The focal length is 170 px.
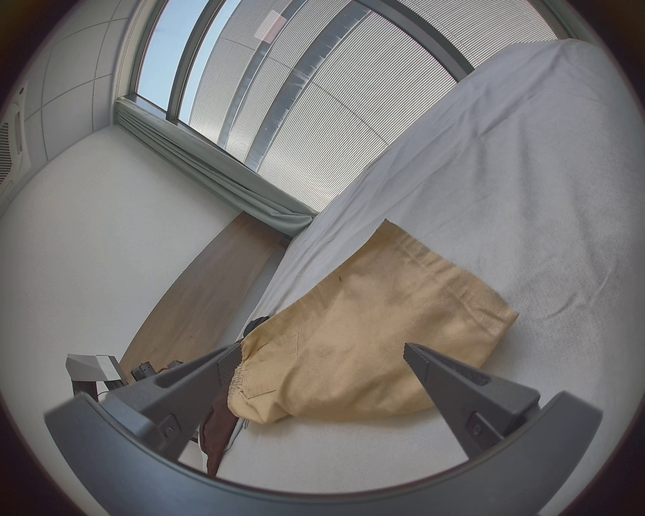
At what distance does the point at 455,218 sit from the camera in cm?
18.2

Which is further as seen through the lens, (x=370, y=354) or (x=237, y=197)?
(x=237, y=197)

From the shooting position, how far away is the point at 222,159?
3.327ft

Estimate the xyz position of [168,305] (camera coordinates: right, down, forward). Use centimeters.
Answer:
(-82.0, 25.0, 72.7)

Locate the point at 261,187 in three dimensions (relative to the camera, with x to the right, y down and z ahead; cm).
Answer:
(-41.8, -49.6, 113.1)

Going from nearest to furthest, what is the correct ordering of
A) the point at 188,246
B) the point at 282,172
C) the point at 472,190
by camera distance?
the point at 472,190, the point at 188,246, the point at 282,172

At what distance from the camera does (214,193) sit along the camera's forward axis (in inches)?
47.69

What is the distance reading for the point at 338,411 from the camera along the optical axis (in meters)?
0.13

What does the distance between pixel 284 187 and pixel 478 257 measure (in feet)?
4.19

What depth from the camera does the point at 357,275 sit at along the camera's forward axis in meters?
0.28

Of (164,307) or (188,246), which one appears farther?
(188,246)

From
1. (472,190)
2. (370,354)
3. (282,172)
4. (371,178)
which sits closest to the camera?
(370,354)

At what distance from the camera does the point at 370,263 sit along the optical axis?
27.5 cm

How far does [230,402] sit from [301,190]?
1.22 metres

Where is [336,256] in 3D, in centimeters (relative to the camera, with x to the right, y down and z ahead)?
(3.9, -0.4, 43.2)

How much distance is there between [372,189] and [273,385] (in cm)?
57.9

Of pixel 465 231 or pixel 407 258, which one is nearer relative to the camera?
pixel 465 231

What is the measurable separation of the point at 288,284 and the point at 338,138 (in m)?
0.90

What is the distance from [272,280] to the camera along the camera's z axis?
3.278 feet

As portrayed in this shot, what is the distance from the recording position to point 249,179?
3.592ft

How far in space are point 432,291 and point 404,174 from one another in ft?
1.19

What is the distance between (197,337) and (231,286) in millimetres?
356

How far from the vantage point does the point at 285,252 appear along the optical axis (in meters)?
1.35
